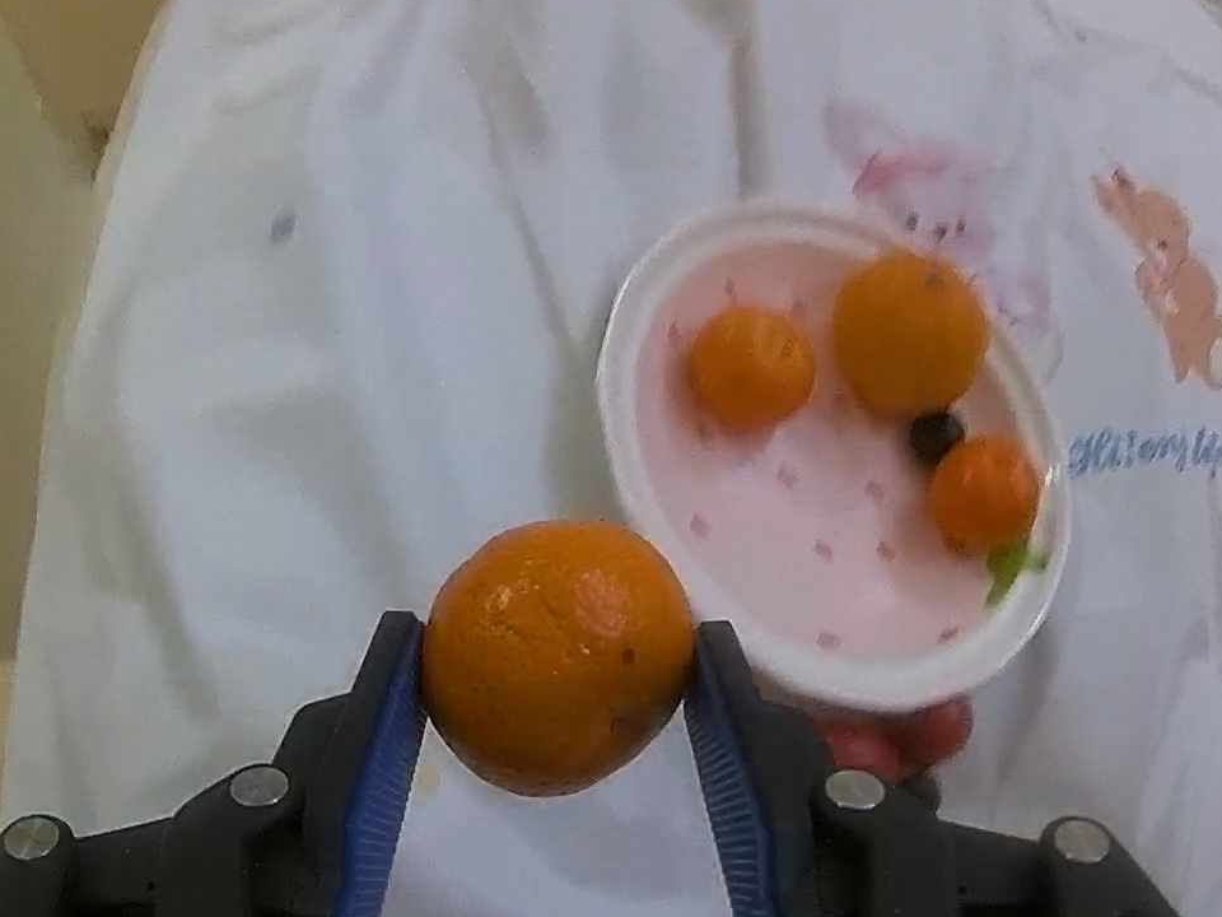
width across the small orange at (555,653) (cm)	4.2
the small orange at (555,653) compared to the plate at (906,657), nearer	small orange
